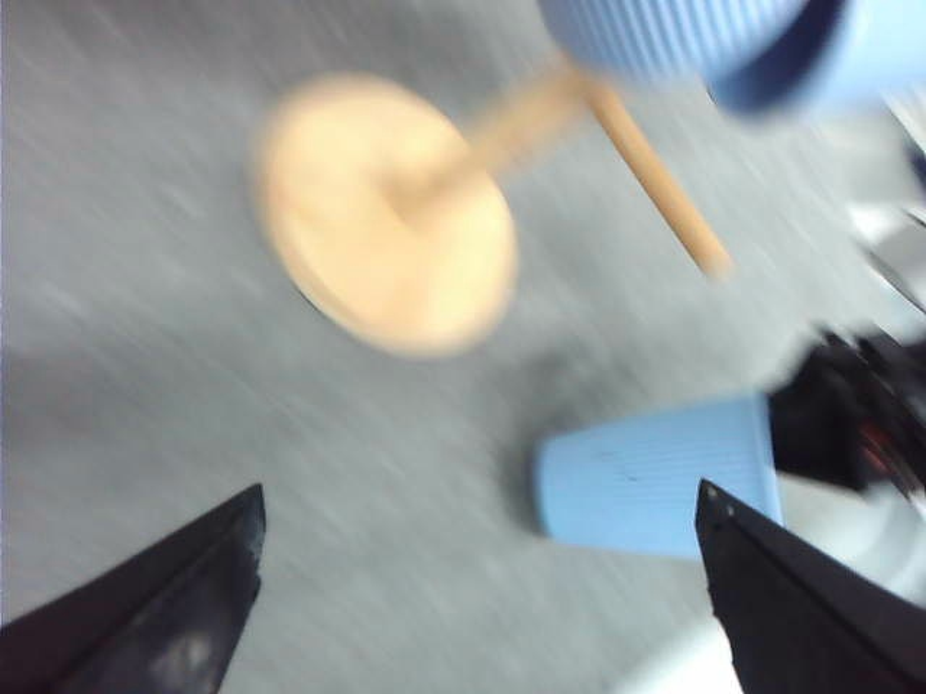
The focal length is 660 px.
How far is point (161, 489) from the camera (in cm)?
25.3
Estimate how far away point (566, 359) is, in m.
0.416
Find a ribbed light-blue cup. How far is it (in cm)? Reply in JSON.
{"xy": [615, 485], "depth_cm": 30.1}
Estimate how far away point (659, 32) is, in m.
0.163
